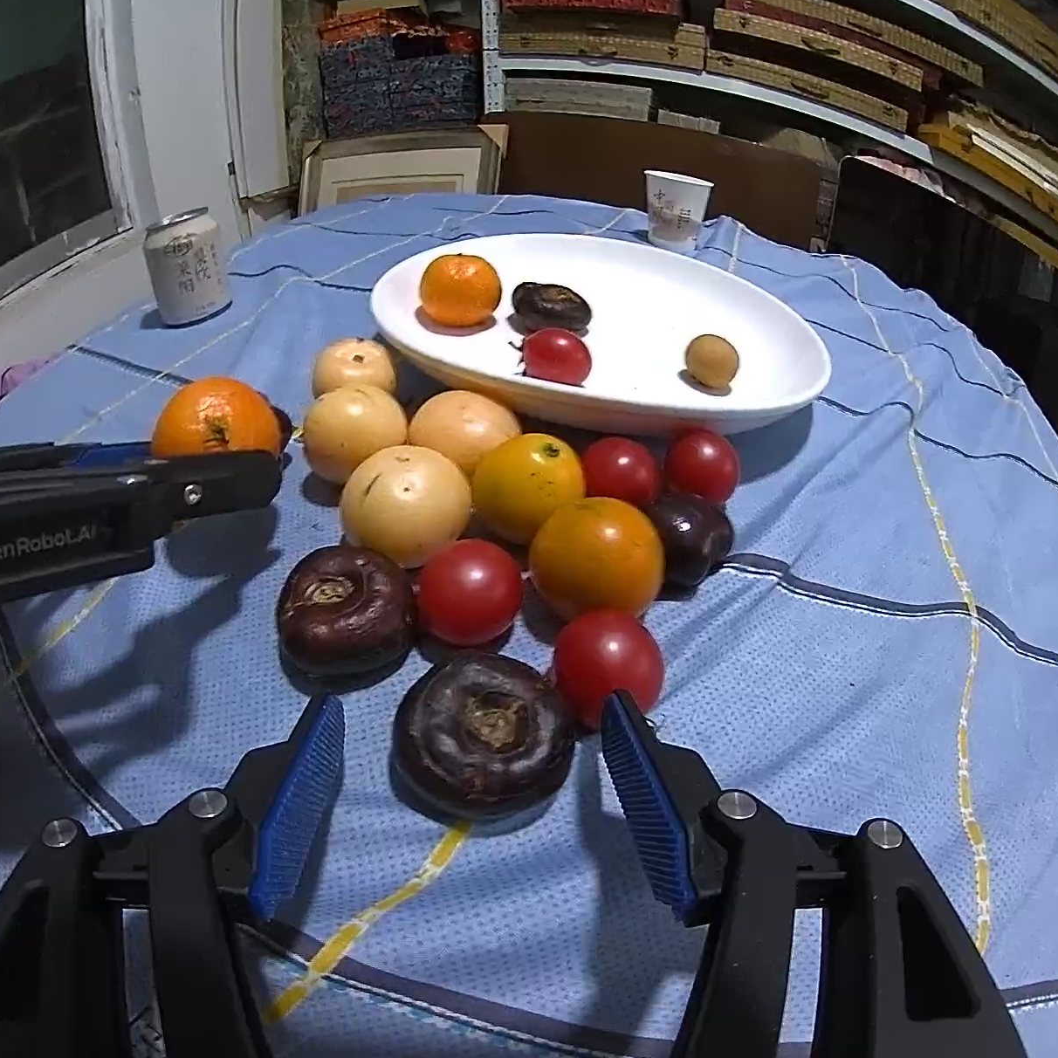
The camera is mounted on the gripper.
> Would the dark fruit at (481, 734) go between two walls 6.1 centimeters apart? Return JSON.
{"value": true}
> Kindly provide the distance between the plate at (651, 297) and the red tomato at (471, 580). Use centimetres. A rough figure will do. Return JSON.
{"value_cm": 29}
